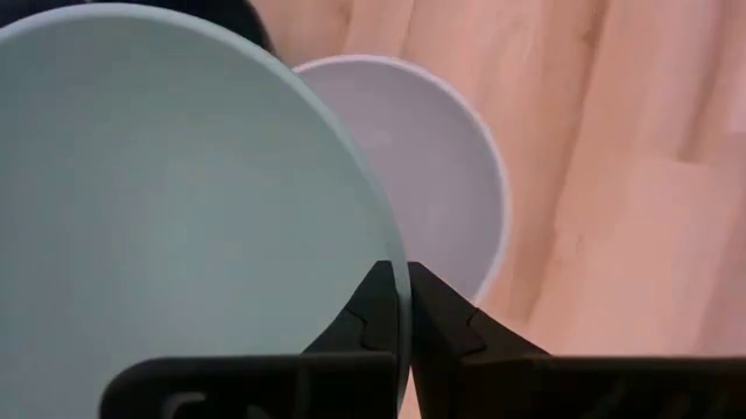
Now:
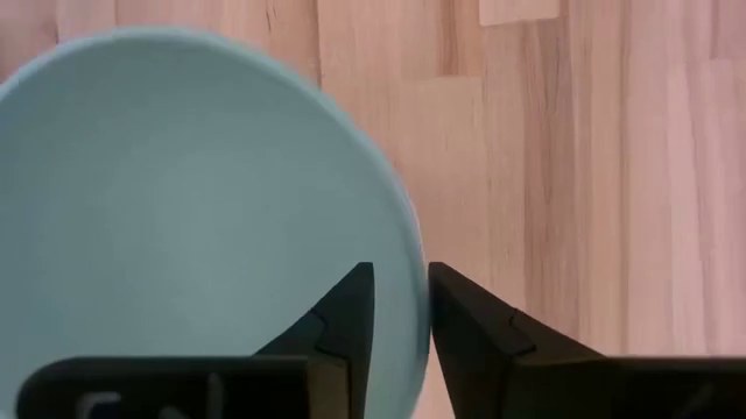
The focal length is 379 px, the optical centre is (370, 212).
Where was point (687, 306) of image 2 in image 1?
out of view
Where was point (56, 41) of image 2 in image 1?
[344, 27]
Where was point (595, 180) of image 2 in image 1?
out of view
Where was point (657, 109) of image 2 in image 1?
out of view
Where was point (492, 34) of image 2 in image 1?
[733, 138]
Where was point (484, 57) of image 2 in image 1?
[720, 155]
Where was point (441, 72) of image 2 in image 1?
[681, 157]
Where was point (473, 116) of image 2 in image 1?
[697, 198]
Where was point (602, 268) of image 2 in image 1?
out of view
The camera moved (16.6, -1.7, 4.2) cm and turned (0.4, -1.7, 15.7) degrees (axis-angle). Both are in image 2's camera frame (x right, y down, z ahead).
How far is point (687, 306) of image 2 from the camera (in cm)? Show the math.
Match in image 1: out of view, so can't triangulate
Depth: about 19.4 cm
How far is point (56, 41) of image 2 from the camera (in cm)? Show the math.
Match in image 1: (344, 27)
Lens distortion: small
Without the rotation = (344, 27) rotated by (-0.4, 1.7, -15.7) degrees = (307, 43)
Disparity in x = 307 - 56 = 251 px
Pixels from centre = 307 - 370 = -63 px
Depth = (focal length * move right - pixels from centre * move ahead) / disparity = (379 * 16.6 - (-63) * 4.2) / 251 = (6291.4 - (-264.6)) / 251 = 6556 / 251 = 26.1 cm
